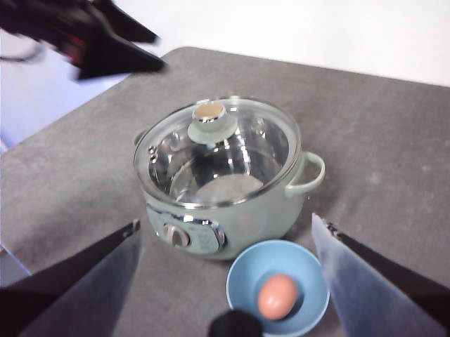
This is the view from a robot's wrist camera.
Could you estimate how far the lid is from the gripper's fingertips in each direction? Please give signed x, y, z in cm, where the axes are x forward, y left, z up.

(42.9, 2.2, 5.3)

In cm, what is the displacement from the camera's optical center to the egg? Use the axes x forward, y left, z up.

(38.0, -5.6, -15.6)

